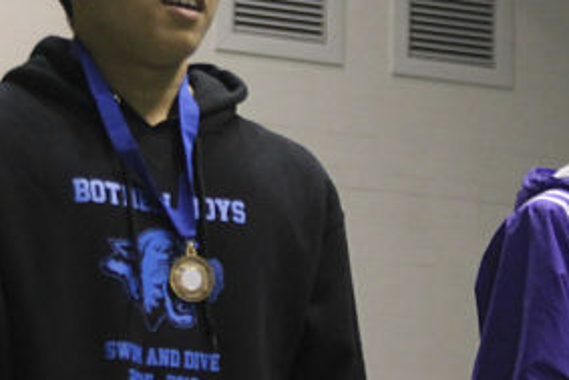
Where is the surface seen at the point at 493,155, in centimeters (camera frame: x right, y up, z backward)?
(113, 19, -1050)

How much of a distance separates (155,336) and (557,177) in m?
1.52

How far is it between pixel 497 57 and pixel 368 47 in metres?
0.77

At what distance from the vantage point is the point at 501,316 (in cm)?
389

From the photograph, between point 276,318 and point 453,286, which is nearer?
point 276,318

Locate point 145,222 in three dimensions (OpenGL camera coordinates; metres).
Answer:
(-0.20, -0.05, -2.81)

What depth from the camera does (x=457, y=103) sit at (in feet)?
34.3

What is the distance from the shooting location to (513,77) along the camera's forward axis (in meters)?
10.6

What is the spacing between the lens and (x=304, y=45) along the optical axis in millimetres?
10096

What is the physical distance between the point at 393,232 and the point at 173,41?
7.30 metres

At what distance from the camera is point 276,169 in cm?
300

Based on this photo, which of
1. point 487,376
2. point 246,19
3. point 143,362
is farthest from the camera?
point 246,19

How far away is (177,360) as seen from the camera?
275 cm

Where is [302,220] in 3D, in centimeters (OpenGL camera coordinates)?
(3, -5, -298)

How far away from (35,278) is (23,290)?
1.1 inches

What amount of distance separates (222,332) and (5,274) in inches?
13.0

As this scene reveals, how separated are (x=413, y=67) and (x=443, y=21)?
1.21ft

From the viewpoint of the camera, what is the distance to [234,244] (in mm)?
2863

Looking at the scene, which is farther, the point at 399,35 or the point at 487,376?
the point at 399,35

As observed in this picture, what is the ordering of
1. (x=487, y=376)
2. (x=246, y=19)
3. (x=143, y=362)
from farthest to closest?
(x=246, y=19) > (x=487, y=376) > (x=143, y=362)

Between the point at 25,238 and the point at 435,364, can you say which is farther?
the point at 435,364

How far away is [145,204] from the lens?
2.83 m

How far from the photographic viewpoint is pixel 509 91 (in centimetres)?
1060
